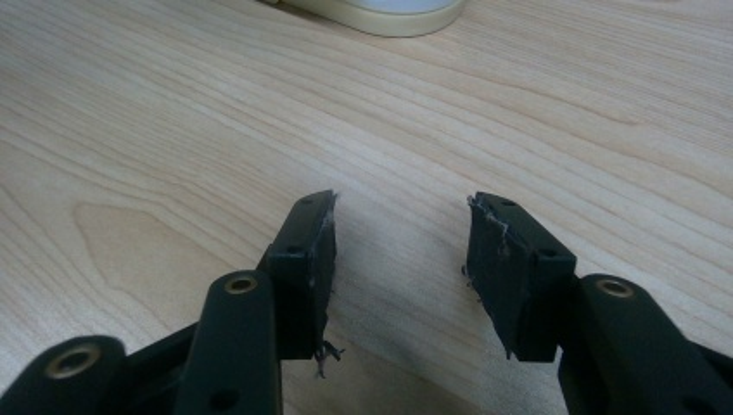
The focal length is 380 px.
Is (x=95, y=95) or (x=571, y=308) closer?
(x=571, y=308)

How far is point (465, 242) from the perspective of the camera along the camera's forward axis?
4.53 inches

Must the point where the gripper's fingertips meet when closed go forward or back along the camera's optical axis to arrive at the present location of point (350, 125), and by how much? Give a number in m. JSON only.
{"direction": "forward", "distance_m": 0.027}

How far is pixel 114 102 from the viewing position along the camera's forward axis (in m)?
0.14

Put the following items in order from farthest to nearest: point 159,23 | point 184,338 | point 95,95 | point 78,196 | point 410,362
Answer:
1. point 159,23
2. point 95,95
3. point 78,196
4. point 410,362
5. point 184,338

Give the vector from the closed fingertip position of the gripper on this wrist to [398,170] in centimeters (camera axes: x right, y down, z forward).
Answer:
(0.2, -2.1, 1.6)

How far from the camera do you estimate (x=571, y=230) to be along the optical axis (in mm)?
118

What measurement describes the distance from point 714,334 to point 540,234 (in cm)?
7.3

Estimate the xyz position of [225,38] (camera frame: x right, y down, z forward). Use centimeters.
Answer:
(-6.1, -7.4, 16.3)

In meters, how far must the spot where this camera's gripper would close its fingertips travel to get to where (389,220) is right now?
0.008

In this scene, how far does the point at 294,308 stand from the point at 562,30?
0.574 feet

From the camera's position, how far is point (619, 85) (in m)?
0.15

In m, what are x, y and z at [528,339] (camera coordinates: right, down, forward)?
(0.032, 0.026, 0.073)

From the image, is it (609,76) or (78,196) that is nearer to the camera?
(78,196)

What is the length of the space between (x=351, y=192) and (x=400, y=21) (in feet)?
0.28

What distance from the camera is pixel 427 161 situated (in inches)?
5.15

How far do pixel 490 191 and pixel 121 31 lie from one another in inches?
6.74

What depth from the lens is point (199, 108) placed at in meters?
0.14

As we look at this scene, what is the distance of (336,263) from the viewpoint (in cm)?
11.2

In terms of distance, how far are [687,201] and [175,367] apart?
0.15 m

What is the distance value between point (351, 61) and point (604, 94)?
103mm

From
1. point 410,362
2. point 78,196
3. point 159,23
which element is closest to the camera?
point 410,362

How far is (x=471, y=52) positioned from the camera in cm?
16.1

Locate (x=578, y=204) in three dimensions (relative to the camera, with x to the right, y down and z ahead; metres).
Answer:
(0.070, -0.001, 0.123)

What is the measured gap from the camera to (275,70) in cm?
15.4

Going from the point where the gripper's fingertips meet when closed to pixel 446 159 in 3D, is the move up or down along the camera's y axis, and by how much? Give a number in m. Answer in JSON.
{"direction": "up", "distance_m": 0.025}

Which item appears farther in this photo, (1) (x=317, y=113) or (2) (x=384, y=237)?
(1) (x=317, y=113)
